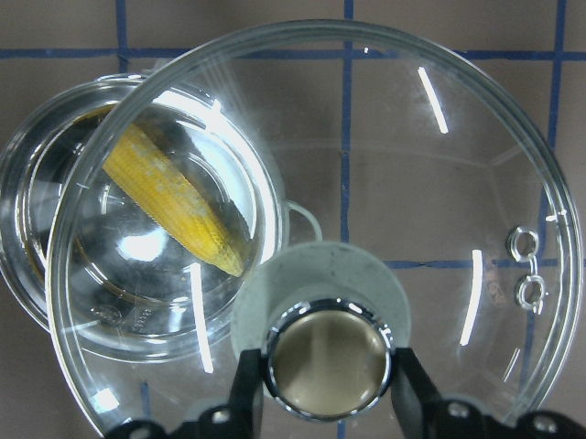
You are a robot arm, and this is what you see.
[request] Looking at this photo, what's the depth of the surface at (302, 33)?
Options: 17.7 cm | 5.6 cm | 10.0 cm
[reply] 17.7 cm
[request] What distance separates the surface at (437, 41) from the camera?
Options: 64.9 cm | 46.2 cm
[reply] 46.2 cm
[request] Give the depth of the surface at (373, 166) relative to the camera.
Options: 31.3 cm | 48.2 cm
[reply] 48.2 cm
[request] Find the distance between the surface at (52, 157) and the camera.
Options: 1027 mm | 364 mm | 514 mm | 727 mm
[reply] 364 mm
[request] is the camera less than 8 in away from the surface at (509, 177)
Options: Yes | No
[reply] No
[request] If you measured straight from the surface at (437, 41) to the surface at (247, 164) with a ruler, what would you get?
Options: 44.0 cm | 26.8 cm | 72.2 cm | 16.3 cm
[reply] 26.8 cm
